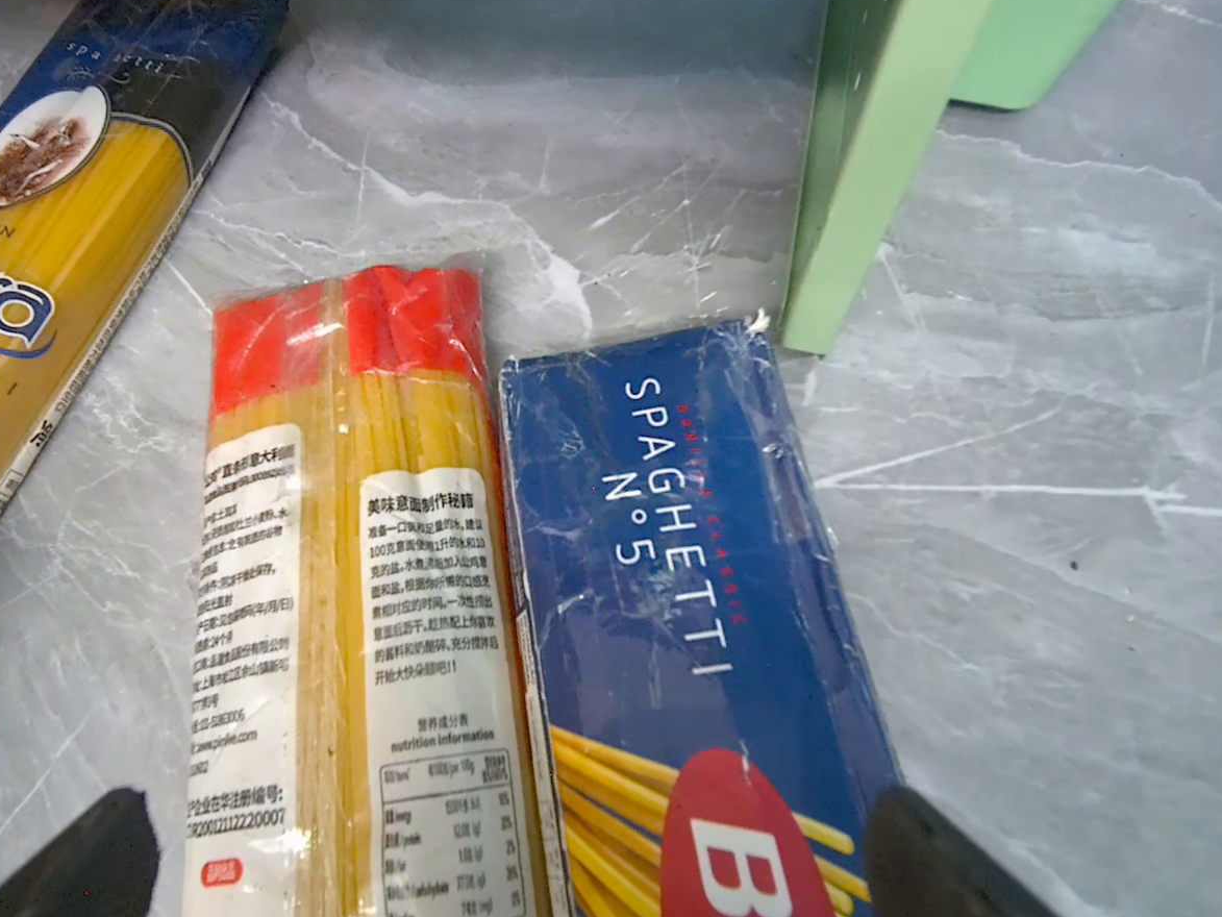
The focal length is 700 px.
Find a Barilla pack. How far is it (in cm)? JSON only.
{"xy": [712, 740], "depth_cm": 13.7}
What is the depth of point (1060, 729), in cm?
16.4
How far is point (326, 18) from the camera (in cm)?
30.2
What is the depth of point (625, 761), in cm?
13.8
